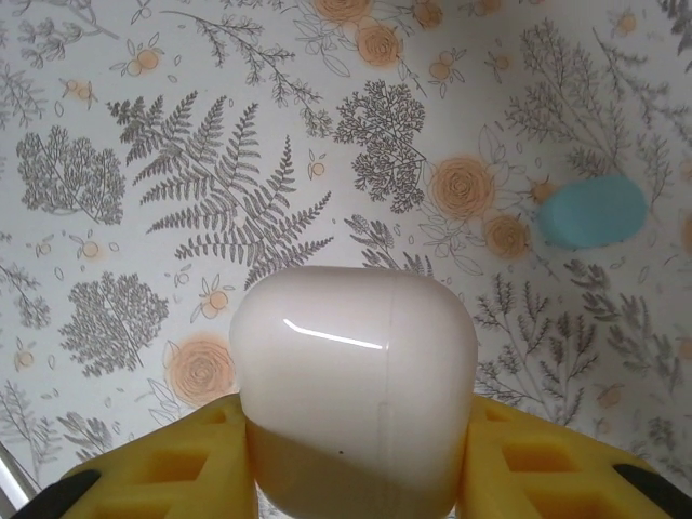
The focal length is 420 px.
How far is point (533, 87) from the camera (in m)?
0.276
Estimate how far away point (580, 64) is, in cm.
27.9
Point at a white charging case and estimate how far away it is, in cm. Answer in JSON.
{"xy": [354, 359], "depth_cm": 6.7}
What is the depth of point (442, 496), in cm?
6.2
